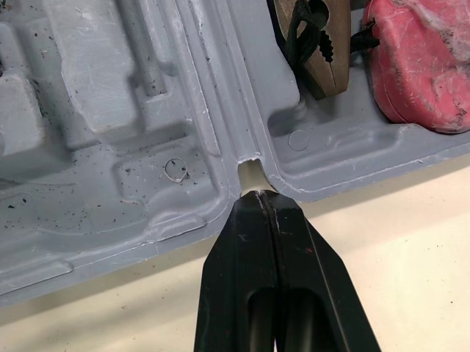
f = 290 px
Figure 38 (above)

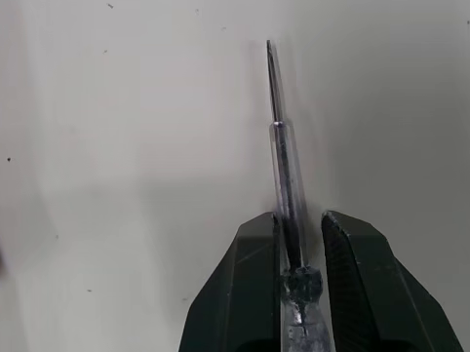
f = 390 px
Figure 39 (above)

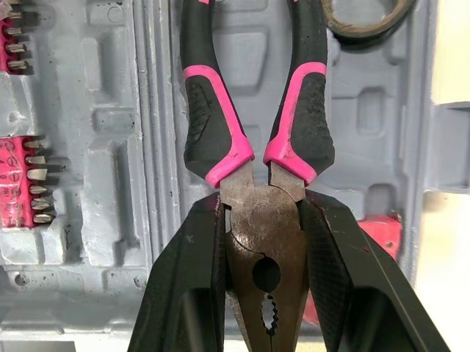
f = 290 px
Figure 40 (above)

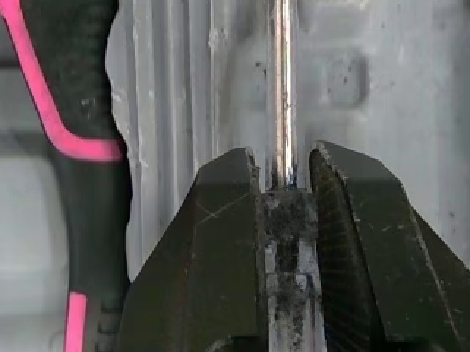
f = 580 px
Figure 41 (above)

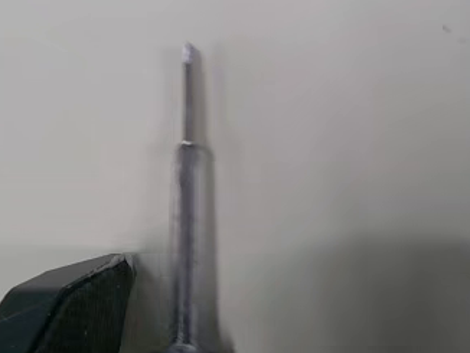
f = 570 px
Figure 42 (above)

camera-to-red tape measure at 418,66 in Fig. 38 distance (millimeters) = 103
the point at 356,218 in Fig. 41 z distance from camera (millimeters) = 73
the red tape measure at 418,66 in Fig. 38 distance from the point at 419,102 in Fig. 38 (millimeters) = 13
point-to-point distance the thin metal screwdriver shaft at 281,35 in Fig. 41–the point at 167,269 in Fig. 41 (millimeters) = 61
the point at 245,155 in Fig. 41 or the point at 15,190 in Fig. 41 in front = point at 245,155 in Fig. 41
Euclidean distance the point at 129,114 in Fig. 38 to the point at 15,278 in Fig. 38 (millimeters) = 66
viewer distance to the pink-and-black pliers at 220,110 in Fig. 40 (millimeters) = 92
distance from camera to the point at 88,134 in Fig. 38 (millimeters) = 104
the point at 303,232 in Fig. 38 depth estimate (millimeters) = 69
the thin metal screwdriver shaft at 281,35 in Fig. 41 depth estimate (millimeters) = 113
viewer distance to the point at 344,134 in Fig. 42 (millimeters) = 111
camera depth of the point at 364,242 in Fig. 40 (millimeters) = 65
